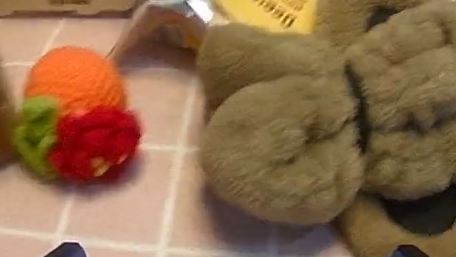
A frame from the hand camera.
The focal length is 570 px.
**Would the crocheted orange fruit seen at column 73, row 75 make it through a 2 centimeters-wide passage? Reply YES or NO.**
NO

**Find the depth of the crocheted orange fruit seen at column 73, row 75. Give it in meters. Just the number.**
0.202

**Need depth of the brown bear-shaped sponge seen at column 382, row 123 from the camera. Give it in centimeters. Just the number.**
17.8

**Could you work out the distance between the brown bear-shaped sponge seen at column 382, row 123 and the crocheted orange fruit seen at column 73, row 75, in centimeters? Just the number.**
11.0

